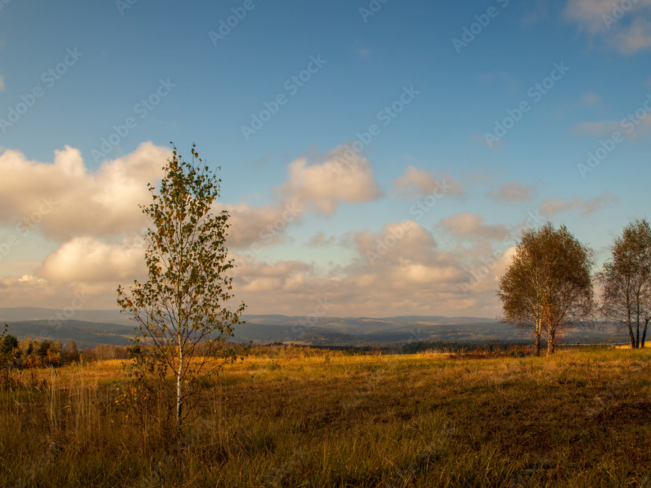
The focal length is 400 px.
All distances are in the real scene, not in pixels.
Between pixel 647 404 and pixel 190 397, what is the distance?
14003mm

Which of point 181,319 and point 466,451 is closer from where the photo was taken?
point 466,451

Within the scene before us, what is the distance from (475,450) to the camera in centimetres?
711

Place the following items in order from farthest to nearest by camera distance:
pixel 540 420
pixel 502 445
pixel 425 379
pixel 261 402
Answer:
pixel 425 379 → pixel 261 402 → pixel 540 420 → pixel 502 445

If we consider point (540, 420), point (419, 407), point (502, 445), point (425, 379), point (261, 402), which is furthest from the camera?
point (425, 379)

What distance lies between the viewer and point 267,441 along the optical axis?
787cm

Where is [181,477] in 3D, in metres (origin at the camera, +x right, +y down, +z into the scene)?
(-2.10, 3.40, 5.81)

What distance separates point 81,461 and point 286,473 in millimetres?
3479

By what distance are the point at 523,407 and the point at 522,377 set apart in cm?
576

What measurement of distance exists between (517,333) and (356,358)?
49.8 ft

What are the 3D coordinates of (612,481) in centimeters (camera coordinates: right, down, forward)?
(389, 323, 543)

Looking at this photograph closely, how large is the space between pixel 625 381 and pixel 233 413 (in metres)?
12.8

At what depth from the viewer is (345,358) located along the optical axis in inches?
1635

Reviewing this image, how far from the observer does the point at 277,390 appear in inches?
661

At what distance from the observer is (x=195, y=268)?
25.1ft

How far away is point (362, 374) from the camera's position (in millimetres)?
21088

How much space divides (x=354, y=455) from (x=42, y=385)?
1546 cm

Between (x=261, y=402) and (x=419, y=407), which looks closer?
(x=419, y=407)

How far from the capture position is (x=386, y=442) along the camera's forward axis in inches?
260

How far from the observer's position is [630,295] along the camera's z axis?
34.2m

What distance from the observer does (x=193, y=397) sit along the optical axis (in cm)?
1533

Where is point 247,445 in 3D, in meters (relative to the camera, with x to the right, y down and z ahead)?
(-1.48, 3.79, 7.52)
